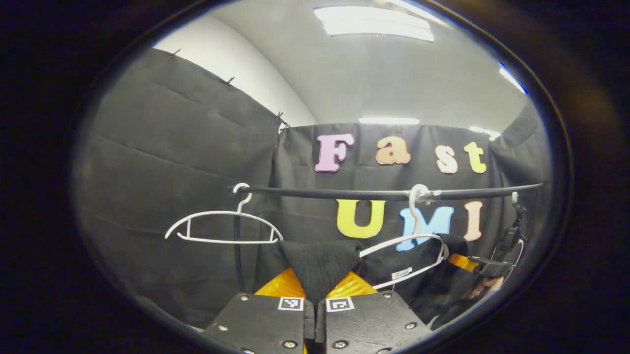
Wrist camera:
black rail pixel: (383, 193)
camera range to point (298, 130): 49.2 inches
